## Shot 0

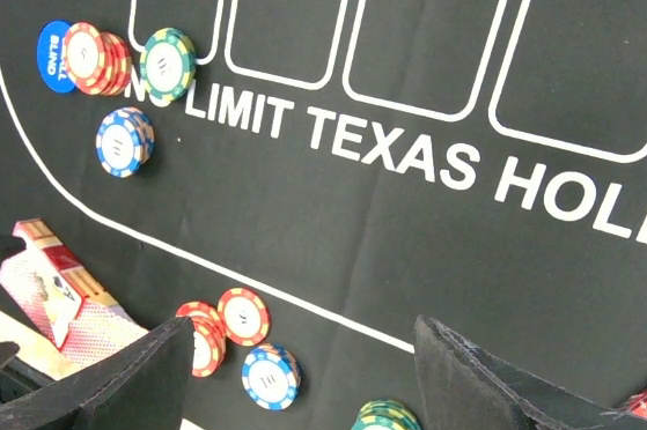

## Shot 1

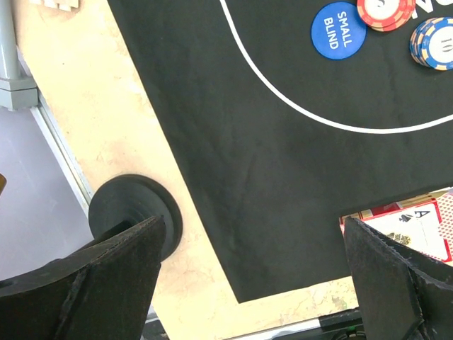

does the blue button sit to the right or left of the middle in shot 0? left
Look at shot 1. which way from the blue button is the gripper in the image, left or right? left
